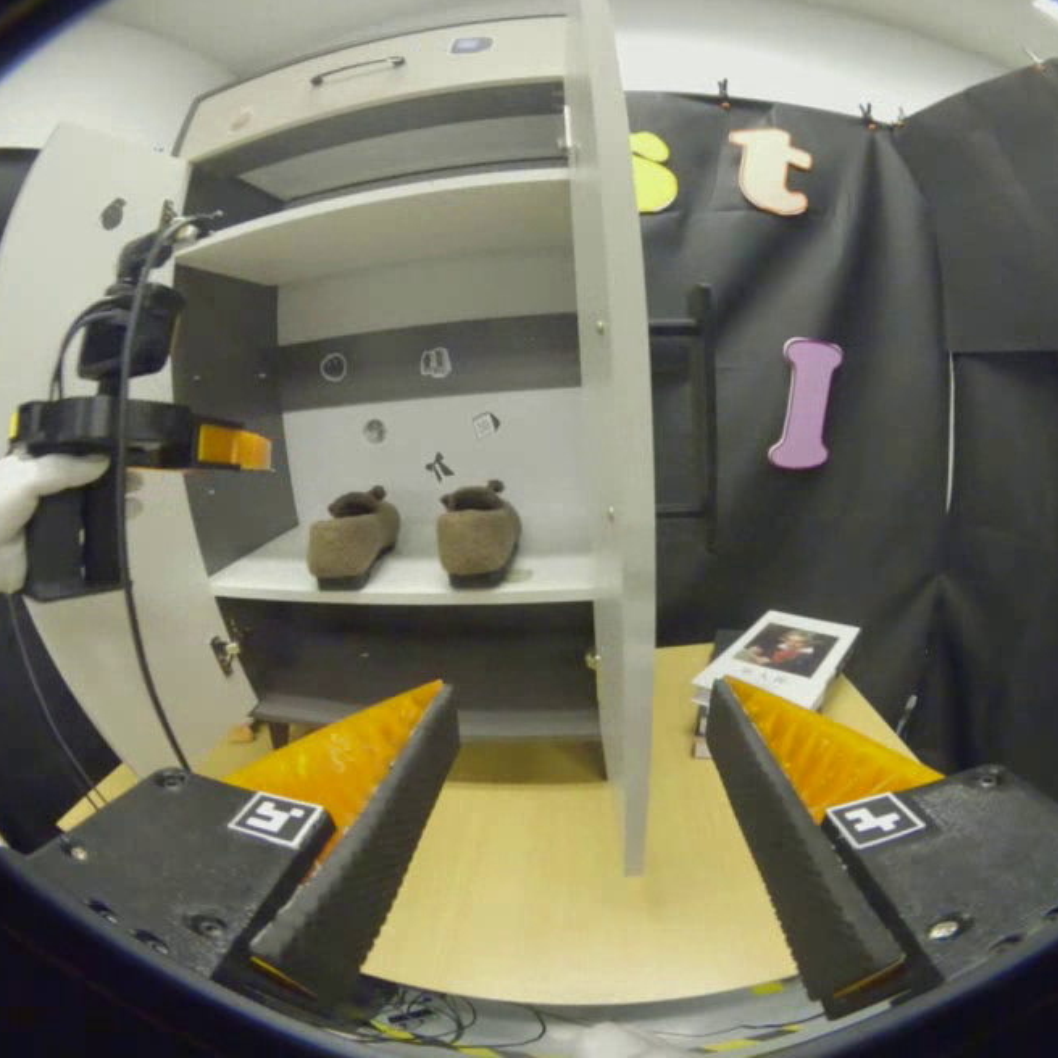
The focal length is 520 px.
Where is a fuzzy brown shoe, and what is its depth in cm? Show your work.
Pixel: (479, 523)
Edge pixels: (437, 533), (518, 533)
Apparent size = 518 - 437 = 81 px
Physical size: about 8.6 cm
Depth = focal length * physical size / apparent size = 520 * 8.6 / 81 = 55.2 cm
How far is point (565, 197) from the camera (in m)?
0.464
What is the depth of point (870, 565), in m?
0.988
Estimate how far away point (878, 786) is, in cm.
7.6
